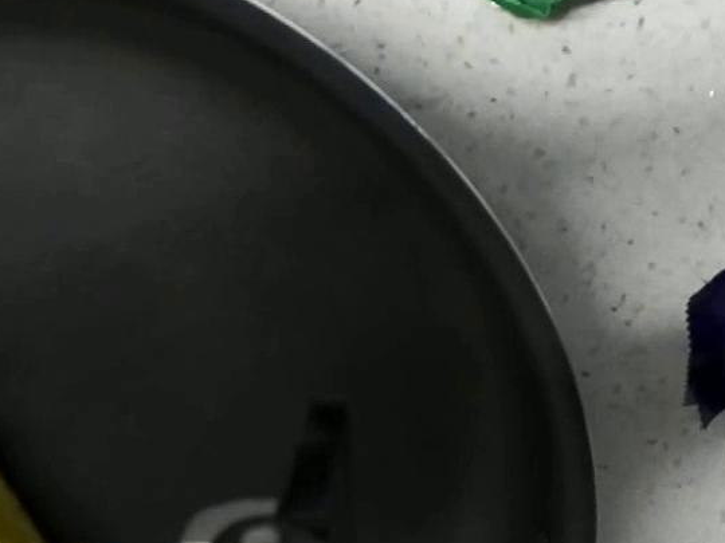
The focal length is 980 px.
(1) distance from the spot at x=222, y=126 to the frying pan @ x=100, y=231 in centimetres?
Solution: Between the spot at x=222, y=126 and the frying pan @ x=100, y=231, the distance is 4.6 cm.
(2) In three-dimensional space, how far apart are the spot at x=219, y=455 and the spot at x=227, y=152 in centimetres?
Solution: In the real scene, the spot at x=219, y=455 and the spot at x=227, y=152 are separated by 9.1 cm, point to point.
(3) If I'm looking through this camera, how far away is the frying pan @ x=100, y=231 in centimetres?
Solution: From the viewpoint of this photo, the frying pan @ x=100, y=231 is 26.7 cm away.
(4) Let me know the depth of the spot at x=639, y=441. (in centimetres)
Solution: Looking through the camera, the spot at x=639, y=441 is about 27.7 cm away.
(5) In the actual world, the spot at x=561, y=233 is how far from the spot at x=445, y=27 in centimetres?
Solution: Measured point to point, the spot at x=561, y=233 and the spot at x=445, y=27 are 6.1 cm apart.
